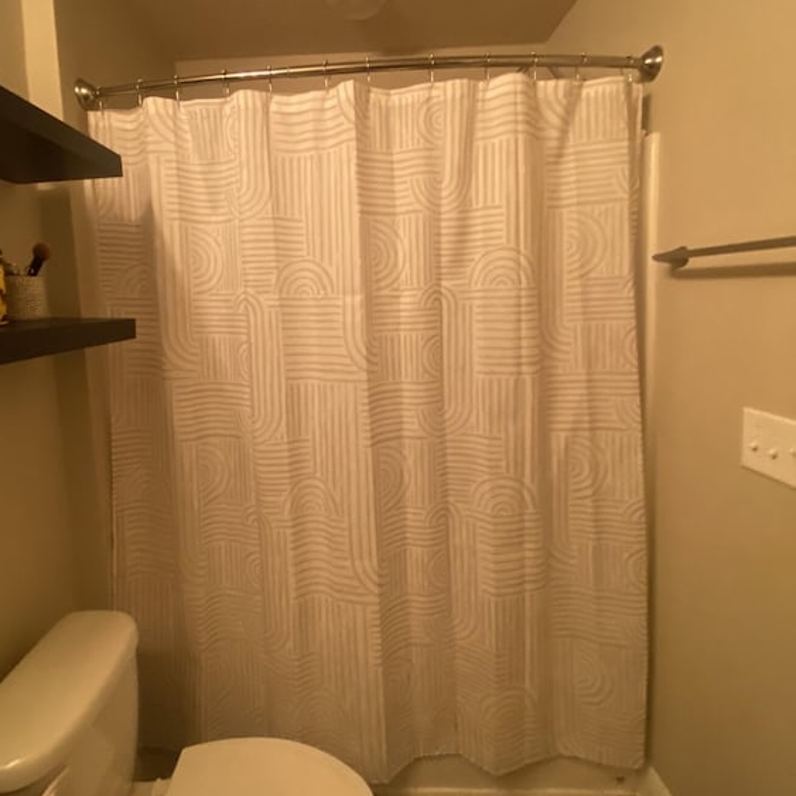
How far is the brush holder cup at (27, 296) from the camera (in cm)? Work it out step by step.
Endpoints: (23, 273), (23, 320)
Real size ~ 9.2 cm
Size in the image = 320 - 273 = 47 px
Focal length ~ 520 px
Distance = focal length * real size / size in the image = 520 * 9.2 / 47 = 101.8 cm
